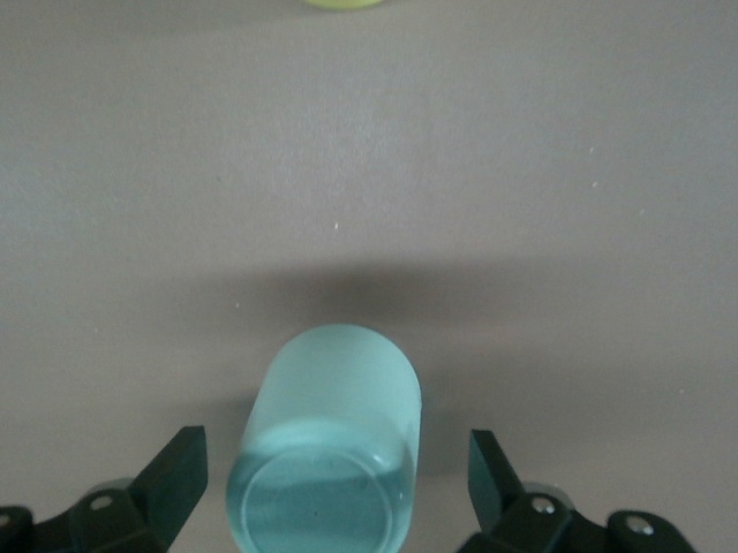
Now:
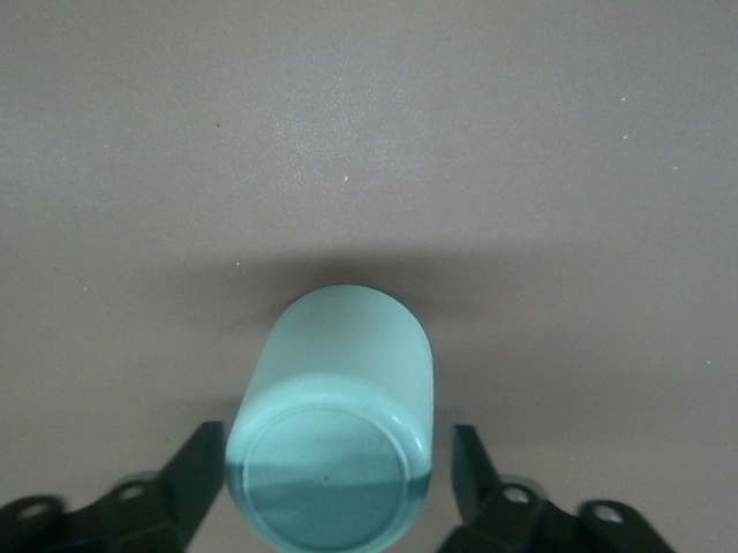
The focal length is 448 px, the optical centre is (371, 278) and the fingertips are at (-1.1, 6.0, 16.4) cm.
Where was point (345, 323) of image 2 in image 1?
[336, 363]
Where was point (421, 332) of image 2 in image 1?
[408, 367]
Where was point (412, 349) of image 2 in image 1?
[397, 388]
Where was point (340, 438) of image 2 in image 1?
[328, 477]
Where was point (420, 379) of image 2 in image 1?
[404, 415]
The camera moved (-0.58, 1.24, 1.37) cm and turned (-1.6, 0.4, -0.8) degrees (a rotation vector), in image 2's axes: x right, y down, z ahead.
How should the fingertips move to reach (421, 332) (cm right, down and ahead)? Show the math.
In image 1: (408, 367)
Lens distortion: small
Corrected for the turn = (408, 367) rotated by (1.6, -0.4, 0.8) degrees = (404, 355)
Shift in y = 355 - 332 = 23 px
Pixels from centre = 355 - 278 = 77 px
Depth = (focal length * move down - pixels from centre * move ahead) / shift = (448 * 1.24 - 77 * 1.37) / 23 = (555.52 - 105.49) / 23 = 450.03 / 23 = 19.6 cm
Right of the camera = (x - centre x) * depth / focal length = (421 - 371) * 19.6 / 448 = 2.2 cm
Down from the camera = (y - centre y) * depth / focal length = (332 - 278) * 19.6 / 448 = 2.4 cm
Offset = (right, down, depth) - fingertips = (2.2, 2.4, 19.6) - (-1.1, 6.0, 16.4) = (3.3, -3.6, 3.2) cm
Between the fingers? no
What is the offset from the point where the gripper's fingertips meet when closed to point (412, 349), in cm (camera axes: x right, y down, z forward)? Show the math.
In image 1: (397, 388)
Lens distortion: small
Corrected for the turn = (397, 388) rotated by (1.6, -0.4, 0.8) degrees = (392, 375)
Shift in y = 375 - 349 = 26 px
Pixels from centre = 375 - 278 = 97 px
Depth = (focal length * move down - pixels from centre * move ahead) / shift = (448 * 1.24 - 97 * 1.37) / 26 = (555.52 - 132.89) / 26 = 422.63 / 26 = 16.3 cm
Right of the camera = (x - centre x) * depth / focal length = (412 - 371) * 16.3 / 448 = 1.5 cm
Down from the camera = (y - centre y) * depth / focal length = (349 - 278) * 16.3 / 448 = 2.6 cm
Offset = (right, down, depth) - fingertips = (1.5, 2.6, 16.3) - (-1.1, 6.0, 16.4) = (2.6, -3.4, -0.1) cm
Between the fingers? no
